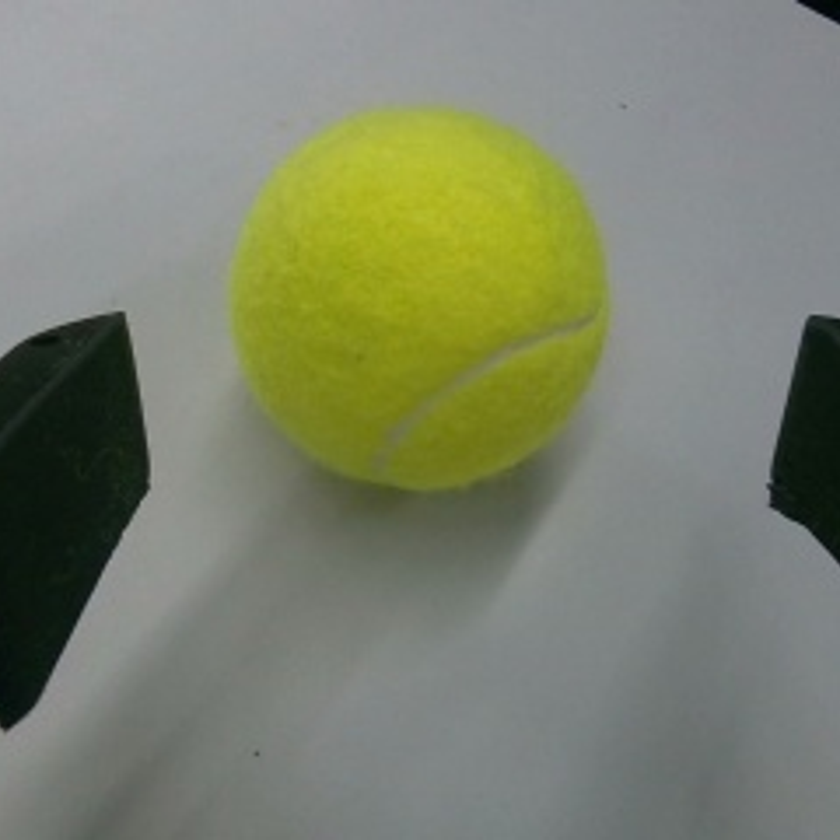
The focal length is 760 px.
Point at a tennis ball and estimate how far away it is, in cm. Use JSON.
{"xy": [421, 288], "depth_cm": 10.7}
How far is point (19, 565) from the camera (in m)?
0.072
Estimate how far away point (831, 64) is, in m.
0.269
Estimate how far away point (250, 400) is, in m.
0.158
